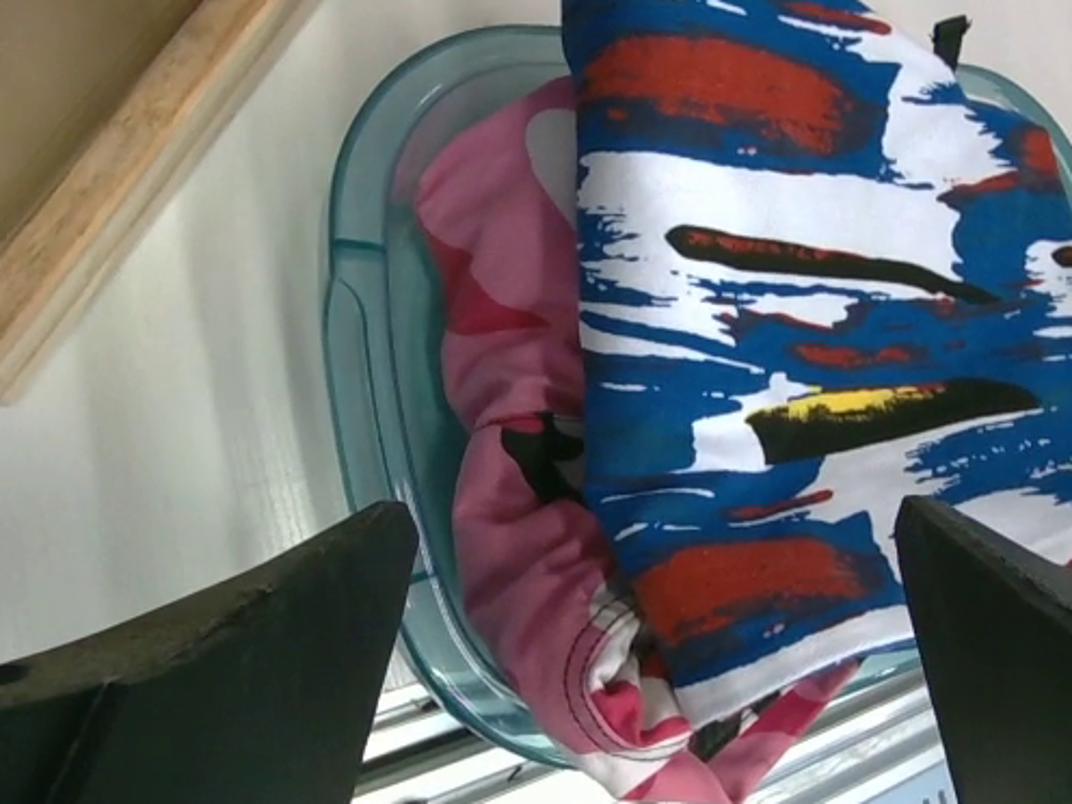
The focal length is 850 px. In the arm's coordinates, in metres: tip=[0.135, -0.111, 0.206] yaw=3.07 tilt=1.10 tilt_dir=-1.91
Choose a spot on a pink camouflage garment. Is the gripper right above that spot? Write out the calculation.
Pink camouflage garment: pixel (493, 452)
Spot straight below the gripper: (451, 531)
Gap right in the picture ≈ 0.012 m
Gap up in the picture ≈ 0.026 m
Picture right, in the arm's axes = (cos(yaw), sin(yaw)) = (cos(3.07), sin(3.07)) = (-0.997, 0.072)
Picture up, in the arm's axes = (-sin(yaw), cos(yaw)) = (-0.072, -0.997)
Move = gap right · picture right + gap up · picture up = 0.012 · (-0.997, 0.072) + 0.026 · (-0.072, -0.997) = (-0.014, -0.025) m
Target = tip + move = (0.135, -0.111) + (-0.014, -0.025) = (0.121, -0.136) m
Length of the move = √((-0.014)² + (-0.025)²) = 0.029 m
Lined up (within 0.02 m)? 0.029 ≥ 0.02, so no
